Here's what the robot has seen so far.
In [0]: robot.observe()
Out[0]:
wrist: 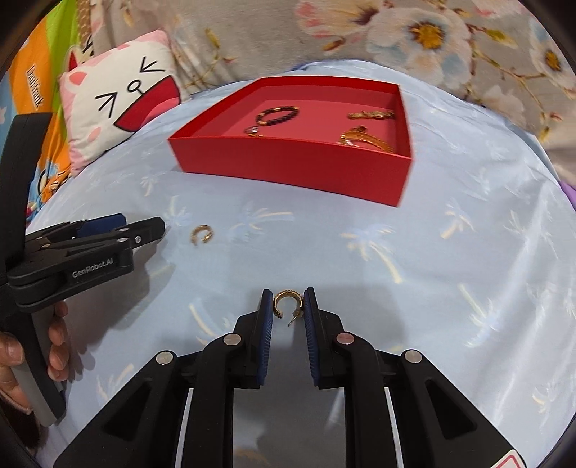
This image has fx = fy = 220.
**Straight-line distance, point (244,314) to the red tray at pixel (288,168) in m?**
The direct distance between point (244,314) and the red tray at pixel (288,168) works out to 0.122 m.

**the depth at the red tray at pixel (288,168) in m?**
Measured from the camera, the red tray at pixel (288,168) is 0.182 m away.

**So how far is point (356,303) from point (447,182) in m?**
Between point (356,303) and point (447,182), the distance is 0.178 m.

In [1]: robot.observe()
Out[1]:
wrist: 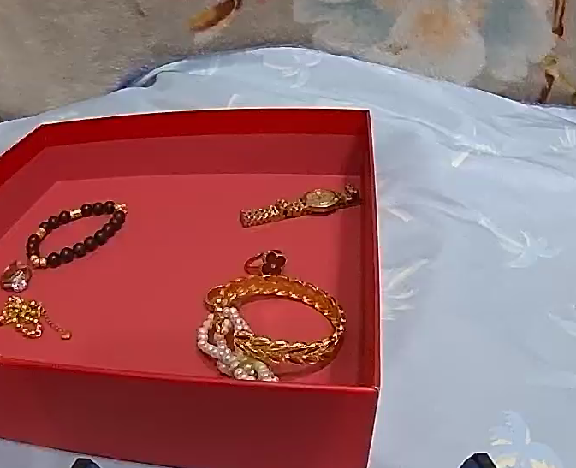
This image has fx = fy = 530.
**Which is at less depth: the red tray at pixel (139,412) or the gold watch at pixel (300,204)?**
Of the red tray at pixel (139,412) and the gold watch at pixel (300,204), the lower depth value goes to the red tray.

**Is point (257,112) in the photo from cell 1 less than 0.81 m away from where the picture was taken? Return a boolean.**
true

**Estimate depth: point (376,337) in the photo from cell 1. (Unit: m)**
In camera coordinates, point (376,337) in the photo from cell 1 has a depth of 0.158 m.

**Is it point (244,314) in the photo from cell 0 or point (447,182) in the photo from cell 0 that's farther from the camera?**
Between point (244,314) in the photo from cell 0 and point (447,182) in the photo from cell 0, the greater distance from the camera belongs to point (447,182) in the photo from cell 0.

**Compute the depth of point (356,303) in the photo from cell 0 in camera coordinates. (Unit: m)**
The scene depth at point (356,303) in the photo from cell 0 is 0.124 m.

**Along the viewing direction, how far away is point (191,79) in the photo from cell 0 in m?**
The distance between the lens and point (191,79) in the photo from cell 0 is 0.482 m.

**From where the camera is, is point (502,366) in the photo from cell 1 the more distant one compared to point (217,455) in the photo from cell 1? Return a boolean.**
true

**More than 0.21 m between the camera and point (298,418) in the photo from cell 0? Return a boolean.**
false

